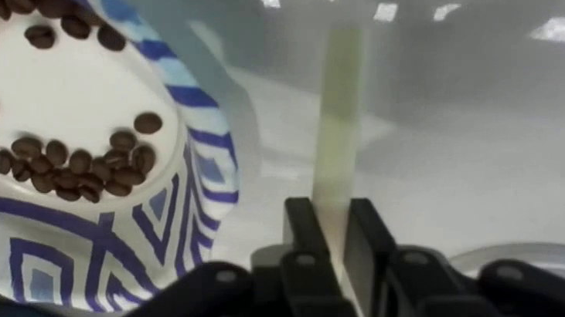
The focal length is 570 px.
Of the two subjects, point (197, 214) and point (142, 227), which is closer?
point (197, 214)

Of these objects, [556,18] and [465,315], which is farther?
[556,18]

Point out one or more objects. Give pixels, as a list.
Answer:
- pale strip (340,112)

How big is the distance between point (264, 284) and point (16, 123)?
0.128 metres

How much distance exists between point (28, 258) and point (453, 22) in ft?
0.563

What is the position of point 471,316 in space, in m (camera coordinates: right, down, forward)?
(0.032, 0.028, 0.102)

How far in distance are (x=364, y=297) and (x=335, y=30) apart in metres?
0.073

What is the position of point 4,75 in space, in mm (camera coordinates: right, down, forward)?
(-97, -29, 189)

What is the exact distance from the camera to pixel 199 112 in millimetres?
145

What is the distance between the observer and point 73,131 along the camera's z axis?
0.201 metres

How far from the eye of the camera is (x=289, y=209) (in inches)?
6.34

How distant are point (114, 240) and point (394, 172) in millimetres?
106

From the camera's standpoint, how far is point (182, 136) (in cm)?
19.2

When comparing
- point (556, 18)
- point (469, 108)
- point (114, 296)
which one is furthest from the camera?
point (114, 296)

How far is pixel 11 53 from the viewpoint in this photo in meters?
0.183

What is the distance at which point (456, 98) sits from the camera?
6.75 inches

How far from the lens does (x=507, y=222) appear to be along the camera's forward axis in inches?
7.86

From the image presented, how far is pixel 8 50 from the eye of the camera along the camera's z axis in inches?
7.17
